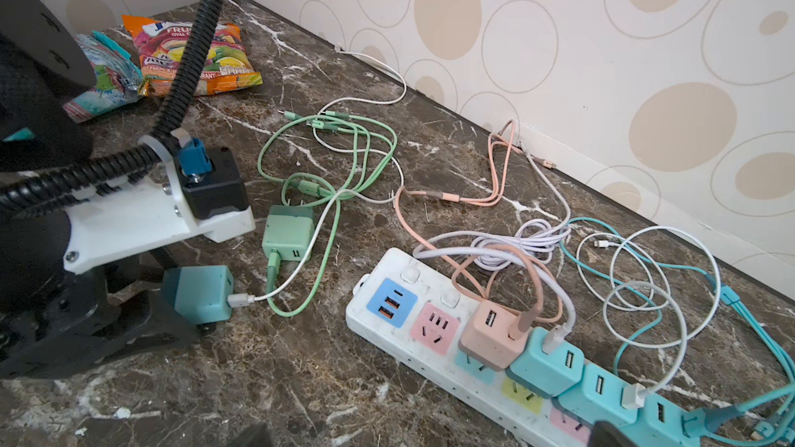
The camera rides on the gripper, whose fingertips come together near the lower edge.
Q1. Along the approach direction, how far must the gripper still advance to reach the teal USB plug at pixel (591, 400), in metres? Answer in JSON.
A1. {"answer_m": 0.091}

Q2. Exercise: find the lateral displacement from the fingertips to the teal USB plug at pixel (591, 400). Use metres. Answer in JSON. Count right as positive.
A2. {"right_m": 0.111}

